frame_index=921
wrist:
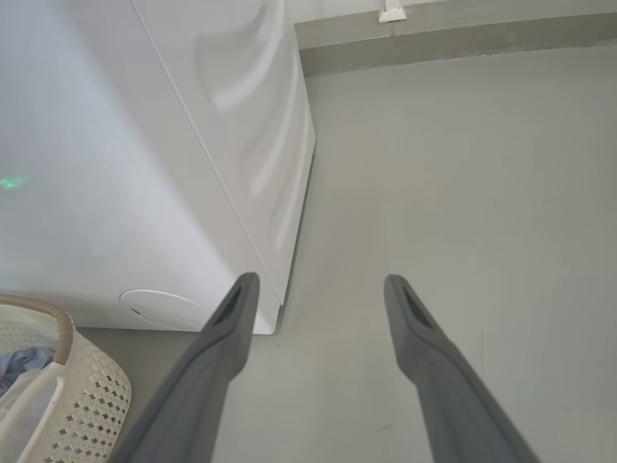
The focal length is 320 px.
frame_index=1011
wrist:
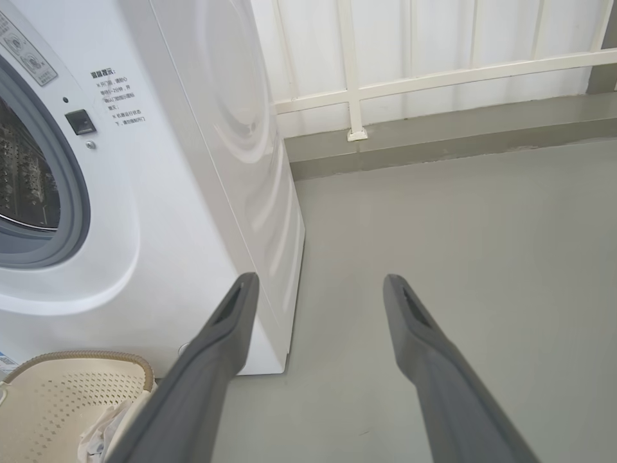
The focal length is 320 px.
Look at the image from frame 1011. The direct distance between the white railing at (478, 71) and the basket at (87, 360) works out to 48.2 inches.
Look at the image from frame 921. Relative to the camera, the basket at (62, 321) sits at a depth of 11.8 inches.
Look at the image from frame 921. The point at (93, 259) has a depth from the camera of 10.9 inches.
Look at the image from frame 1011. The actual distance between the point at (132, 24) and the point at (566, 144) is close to 46.1 inches.
